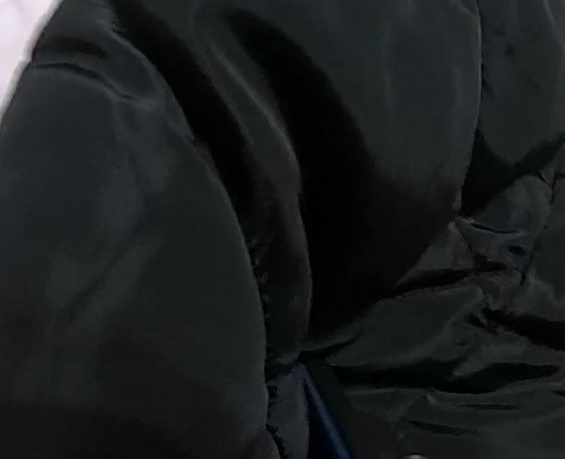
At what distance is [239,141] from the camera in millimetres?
83

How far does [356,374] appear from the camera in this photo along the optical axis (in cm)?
14.3

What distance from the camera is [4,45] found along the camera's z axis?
274 mm

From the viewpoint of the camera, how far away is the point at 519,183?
0.575 ft
